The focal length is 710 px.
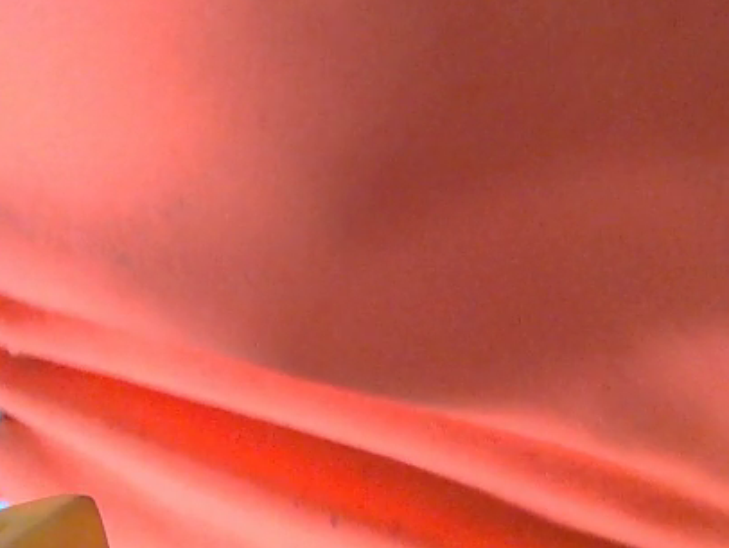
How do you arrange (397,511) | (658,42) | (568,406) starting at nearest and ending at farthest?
(658,42) < (568,406) < (397,511)

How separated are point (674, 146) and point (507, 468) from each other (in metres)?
0.056

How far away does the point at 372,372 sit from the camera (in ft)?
0.389

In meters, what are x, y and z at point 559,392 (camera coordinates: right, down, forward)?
(0.029, 0.017, 0.101)

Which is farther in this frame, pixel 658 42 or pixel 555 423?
pixel 555 423

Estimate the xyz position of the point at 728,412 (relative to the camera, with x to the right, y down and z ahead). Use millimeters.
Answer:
(48, 18, 88)

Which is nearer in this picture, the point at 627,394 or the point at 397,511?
the point at 627,394

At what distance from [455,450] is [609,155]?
0.176 ft

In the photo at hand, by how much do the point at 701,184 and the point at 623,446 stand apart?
0.040m

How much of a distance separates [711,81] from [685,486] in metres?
0.056

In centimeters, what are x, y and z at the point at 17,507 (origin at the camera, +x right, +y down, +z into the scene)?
(-4.2, 2.8, 9.1)

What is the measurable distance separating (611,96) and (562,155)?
10mm

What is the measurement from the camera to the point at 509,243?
0.100 m

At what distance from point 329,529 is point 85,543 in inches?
2.03

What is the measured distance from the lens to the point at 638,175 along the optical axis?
0.086 m

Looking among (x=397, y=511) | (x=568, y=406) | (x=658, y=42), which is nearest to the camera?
(x=658, y=42)

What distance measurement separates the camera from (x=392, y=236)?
11.0 cm

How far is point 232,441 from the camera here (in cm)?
14.5

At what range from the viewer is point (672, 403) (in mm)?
92

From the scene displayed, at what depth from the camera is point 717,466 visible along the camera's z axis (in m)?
0.092

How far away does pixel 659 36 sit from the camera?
0.262 ft

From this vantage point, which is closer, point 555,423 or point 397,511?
point 555,423

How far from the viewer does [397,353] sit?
0.380 ft
